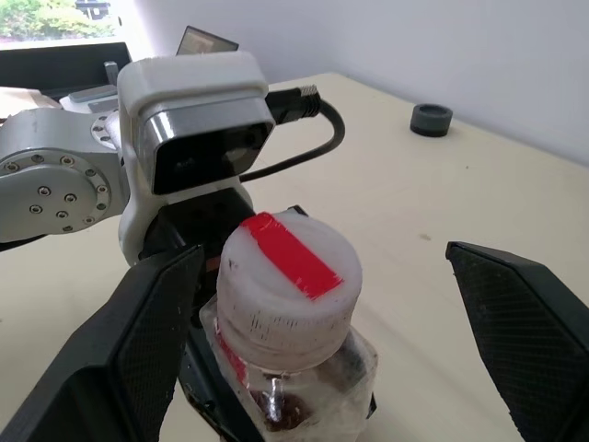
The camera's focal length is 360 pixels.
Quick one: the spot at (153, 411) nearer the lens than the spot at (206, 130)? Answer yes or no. Yes
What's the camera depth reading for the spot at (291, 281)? 0.094 meters
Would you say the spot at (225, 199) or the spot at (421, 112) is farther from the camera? The spot at (421, 112)
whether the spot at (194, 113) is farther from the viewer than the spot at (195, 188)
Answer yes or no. No
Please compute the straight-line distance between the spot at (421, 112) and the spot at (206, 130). 0.596 meters
